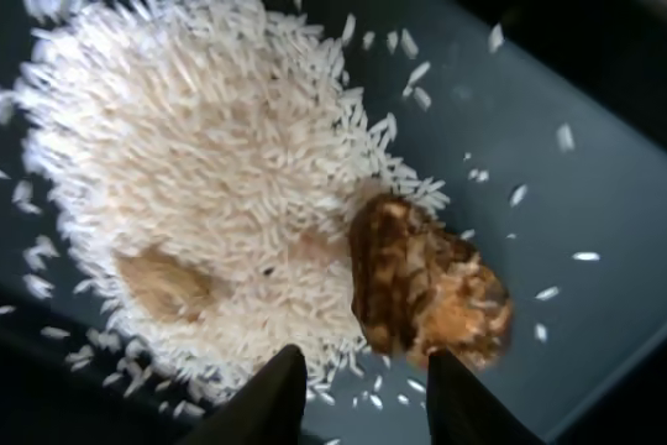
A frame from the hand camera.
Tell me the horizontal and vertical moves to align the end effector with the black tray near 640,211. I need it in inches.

3.1 inches right, 1.0 inches up

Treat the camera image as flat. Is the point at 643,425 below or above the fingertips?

Below

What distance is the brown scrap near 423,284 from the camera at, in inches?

About 3.7 inches

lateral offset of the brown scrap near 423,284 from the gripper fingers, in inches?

0.5 inches right

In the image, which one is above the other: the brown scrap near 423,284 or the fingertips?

The brown scrap near 423,284

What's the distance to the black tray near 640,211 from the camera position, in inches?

About 4.5 inches

